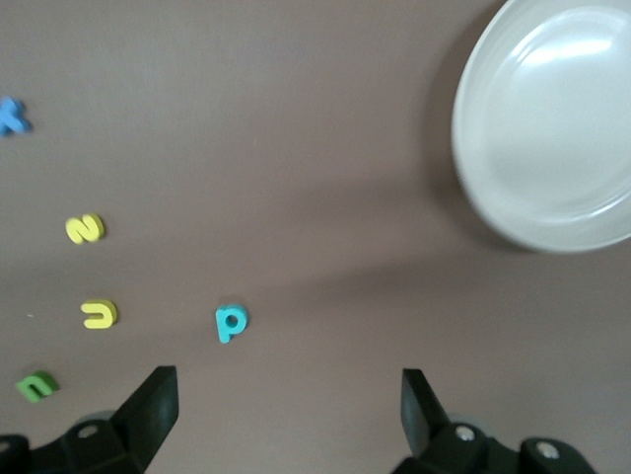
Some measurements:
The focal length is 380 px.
Q: How far does the beige plate located at (552, 128) lie from the point of view of this shot?
(a) 0.191 metres
(b) 0.282 metres
A: b
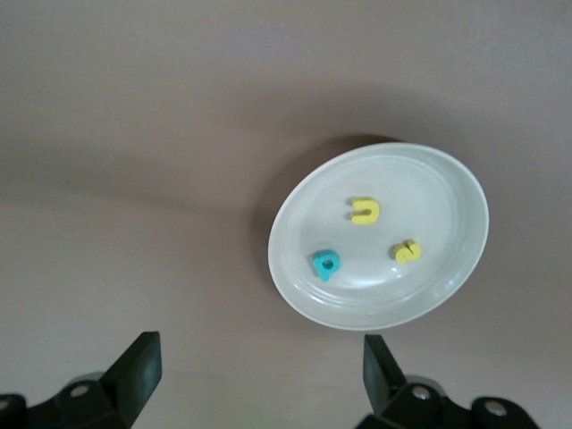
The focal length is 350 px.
Q: How far does the beige plate located at (429, 192) lie from the point of view of this shot?
(a) 0.632 metres
(b) 0.072 metres
(c) 0.307 metres
(d) 0.149 metres
A: c
